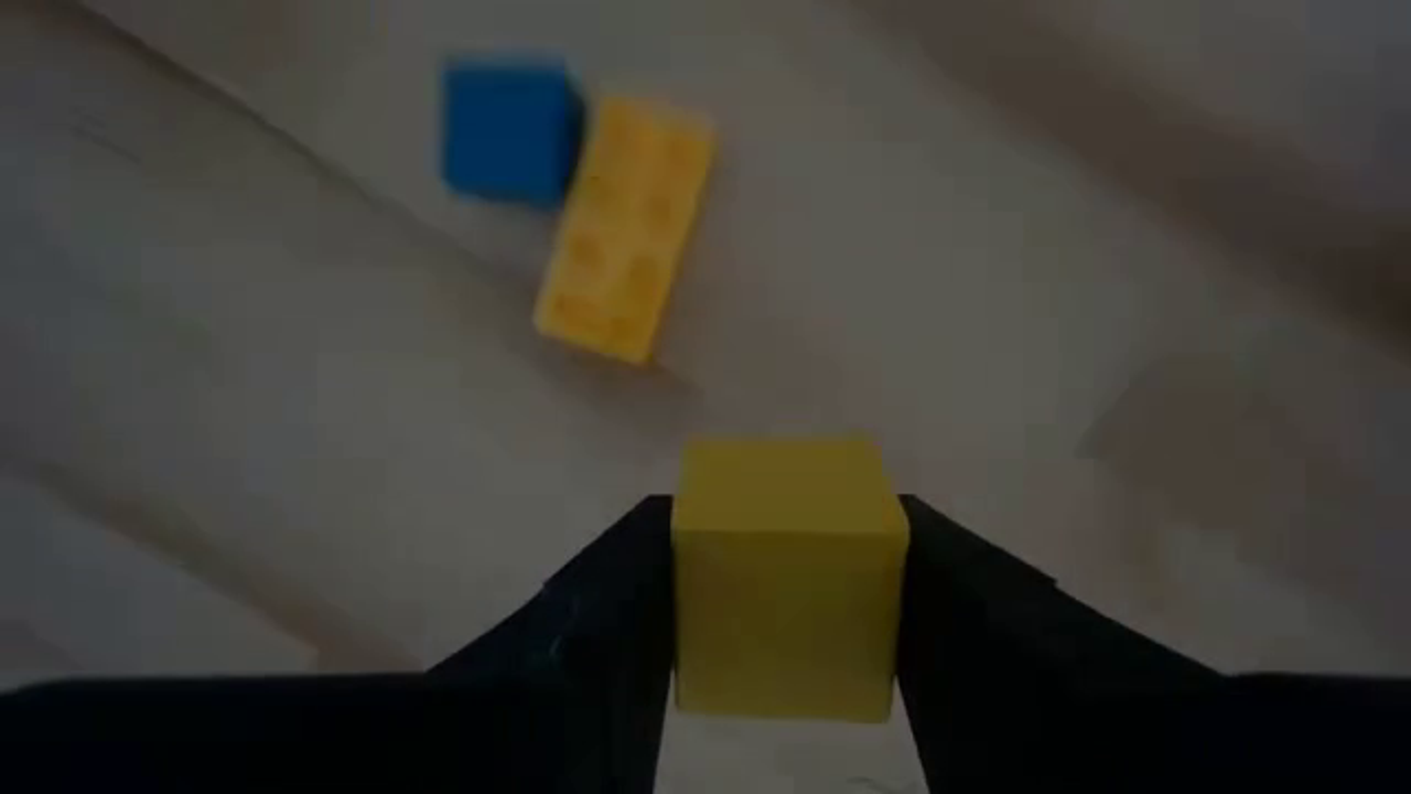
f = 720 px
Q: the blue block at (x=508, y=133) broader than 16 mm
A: yes
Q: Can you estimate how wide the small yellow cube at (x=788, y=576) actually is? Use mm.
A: approx. 28 mm
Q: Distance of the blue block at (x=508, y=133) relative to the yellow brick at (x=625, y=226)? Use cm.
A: approx. 3.6 cm
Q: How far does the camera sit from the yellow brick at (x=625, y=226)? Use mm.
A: approx. 185 mm
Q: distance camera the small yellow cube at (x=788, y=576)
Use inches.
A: approx. 3.4 in
